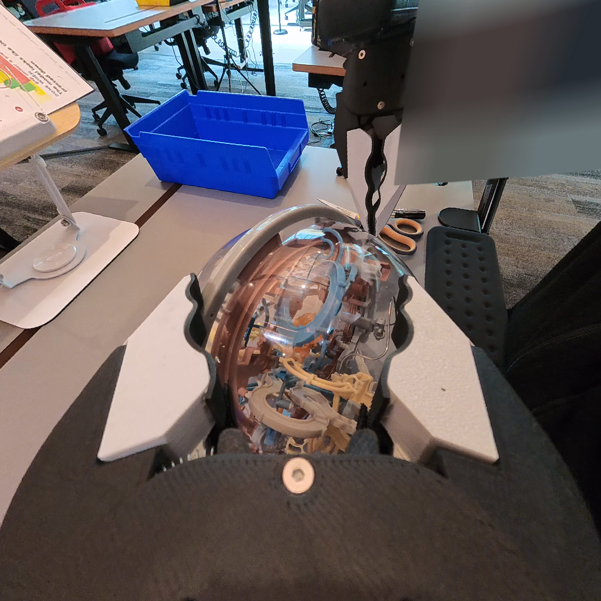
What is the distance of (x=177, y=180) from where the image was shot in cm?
53.0

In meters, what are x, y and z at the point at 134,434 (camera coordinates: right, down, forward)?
(-0.039, 0.032, 0.060)

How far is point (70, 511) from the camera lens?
0.157 ft

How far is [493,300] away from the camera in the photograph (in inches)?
13.15

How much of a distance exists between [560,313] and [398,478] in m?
0.30

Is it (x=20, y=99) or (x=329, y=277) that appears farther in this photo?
(x=20, y=99)

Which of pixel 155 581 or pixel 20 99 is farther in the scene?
pixel 20 99

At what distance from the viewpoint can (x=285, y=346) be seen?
0.13 m

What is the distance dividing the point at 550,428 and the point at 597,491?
47 mm

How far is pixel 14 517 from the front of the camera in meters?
0.05

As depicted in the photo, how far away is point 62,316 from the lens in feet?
1.17

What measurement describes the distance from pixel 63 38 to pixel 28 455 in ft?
8.50

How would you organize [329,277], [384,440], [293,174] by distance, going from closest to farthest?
[384,440] → [329,277] → [293,174]

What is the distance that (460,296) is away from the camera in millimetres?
339

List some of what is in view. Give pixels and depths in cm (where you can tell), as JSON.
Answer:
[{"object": "clear sphere", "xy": [302, 341]}, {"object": "grey band", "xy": [260, 234]}, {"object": "bright blue bin", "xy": [221, 149], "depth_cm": 43.3}, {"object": "light grey table", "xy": [136, 312], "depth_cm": 35.9}]

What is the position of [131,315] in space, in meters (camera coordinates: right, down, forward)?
(-0.239, 0.021, 0.356)

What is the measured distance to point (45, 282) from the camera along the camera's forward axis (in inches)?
15.21

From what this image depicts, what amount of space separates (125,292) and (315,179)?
0.42 metres
